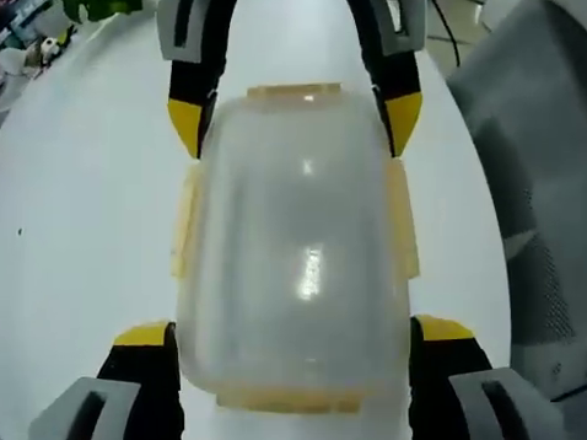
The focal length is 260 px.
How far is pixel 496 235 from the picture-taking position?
179 mm

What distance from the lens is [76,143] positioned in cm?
26.5

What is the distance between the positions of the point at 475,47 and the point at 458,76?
48 millimetres

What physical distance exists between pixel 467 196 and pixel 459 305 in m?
0.10

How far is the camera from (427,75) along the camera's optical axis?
0.819ft

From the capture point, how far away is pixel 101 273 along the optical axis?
196 mm

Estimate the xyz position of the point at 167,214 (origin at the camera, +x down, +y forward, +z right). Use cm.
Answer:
(-0.4, 21.1, -11.1)

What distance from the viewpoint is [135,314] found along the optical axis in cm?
18.1

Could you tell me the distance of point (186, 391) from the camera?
6.19 inches

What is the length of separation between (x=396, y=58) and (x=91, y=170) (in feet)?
1.08

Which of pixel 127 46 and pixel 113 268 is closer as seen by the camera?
pixel 113 268

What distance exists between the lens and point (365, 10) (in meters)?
0.08

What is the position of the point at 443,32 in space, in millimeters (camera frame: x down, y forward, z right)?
(-1579, 1520, 1308)

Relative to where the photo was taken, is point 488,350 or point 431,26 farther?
point 431,26

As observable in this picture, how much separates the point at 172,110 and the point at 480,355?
18.2 cm

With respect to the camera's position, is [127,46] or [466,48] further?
[466,48]

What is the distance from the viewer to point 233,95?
0.840ft
